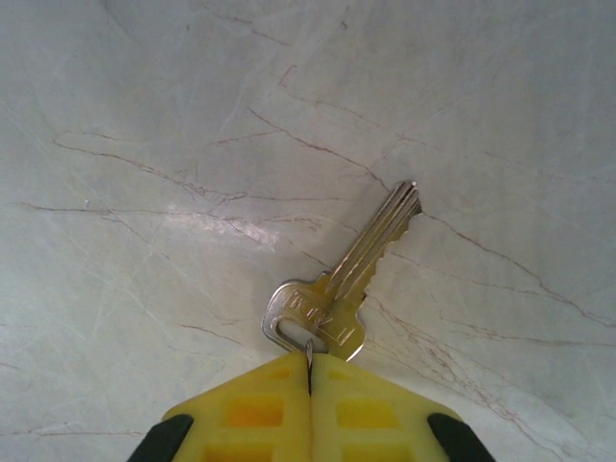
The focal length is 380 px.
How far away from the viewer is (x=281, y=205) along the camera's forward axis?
0.085 m

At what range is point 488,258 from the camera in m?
0.080

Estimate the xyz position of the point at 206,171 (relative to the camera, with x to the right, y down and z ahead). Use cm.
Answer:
(-2.2, -1.4, 8.5)

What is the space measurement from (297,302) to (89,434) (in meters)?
0.099

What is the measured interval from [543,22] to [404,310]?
6.2 centimetres

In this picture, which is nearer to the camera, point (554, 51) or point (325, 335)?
point (554, 51)

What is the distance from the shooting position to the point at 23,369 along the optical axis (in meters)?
0.125

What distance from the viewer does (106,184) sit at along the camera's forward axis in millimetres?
92

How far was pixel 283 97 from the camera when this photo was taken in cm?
7.6

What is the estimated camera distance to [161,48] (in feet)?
0.253

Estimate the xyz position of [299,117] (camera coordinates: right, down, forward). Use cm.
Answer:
(-0.1, -2.3, 7.7)

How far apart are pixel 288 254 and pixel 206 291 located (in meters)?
0.025

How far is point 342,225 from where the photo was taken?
8.4 cm

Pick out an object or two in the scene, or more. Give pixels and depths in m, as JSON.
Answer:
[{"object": "silver key", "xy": [356, 279], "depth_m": 0.088}]

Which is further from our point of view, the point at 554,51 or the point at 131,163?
the point at 131,163

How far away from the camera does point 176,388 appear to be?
4.50 inches

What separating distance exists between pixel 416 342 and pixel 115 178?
0.083m
